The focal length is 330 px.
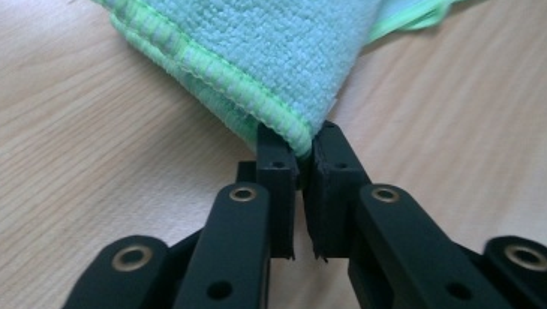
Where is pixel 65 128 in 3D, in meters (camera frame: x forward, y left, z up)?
(0.120, 0.078, 0.010)

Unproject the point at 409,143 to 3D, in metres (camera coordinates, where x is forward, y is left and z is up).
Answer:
(0.127, -0.054, 0.004)

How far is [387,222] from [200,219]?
65mm

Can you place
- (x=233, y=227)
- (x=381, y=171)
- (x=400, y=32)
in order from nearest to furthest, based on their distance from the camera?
(x=233, y=227), (x=381, y=171), (x=400, y=32)

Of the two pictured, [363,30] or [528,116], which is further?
[528,116]

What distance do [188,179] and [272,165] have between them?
0.149 feet

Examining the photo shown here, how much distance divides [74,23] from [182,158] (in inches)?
3.32

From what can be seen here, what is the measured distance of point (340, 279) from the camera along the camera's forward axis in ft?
0.342

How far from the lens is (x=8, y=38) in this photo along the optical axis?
0.443ft

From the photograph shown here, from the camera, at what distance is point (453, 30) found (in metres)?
0.155

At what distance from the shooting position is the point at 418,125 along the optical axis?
131 millimetres

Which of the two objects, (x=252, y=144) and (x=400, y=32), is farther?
(x=400, y=32)

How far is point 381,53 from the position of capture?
14.6 centimetres

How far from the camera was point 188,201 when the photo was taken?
4.39 inches

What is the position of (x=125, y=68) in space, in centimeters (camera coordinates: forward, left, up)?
(13.3, 6.1, 3.6)

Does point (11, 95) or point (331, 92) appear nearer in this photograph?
point (331, 92)

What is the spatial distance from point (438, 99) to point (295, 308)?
0.102 meters

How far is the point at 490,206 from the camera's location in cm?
11.8

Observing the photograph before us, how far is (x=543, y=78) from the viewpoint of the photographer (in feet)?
0.481

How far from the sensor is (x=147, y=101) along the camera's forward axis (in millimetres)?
127

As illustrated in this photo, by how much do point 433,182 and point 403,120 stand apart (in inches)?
1.07

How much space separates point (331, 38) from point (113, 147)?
8.5 centimetres

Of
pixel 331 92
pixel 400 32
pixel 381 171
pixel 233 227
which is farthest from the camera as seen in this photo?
pixel 400 32
